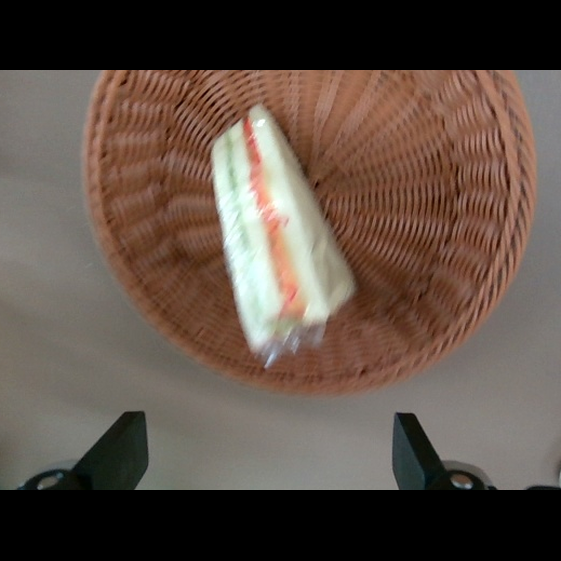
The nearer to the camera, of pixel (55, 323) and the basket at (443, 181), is the basket at (443, 181).
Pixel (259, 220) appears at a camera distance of 245mm.
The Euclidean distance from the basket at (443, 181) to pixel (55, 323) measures 376mm.
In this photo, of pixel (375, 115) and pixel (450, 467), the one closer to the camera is pixel (375, 115).
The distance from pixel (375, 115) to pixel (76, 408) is 426mm.
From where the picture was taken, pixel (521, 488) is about 403mm away.
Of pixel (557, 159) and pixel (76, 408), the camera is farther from pixel (76, 408).
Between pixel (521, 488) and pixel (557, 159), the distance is 323mm.
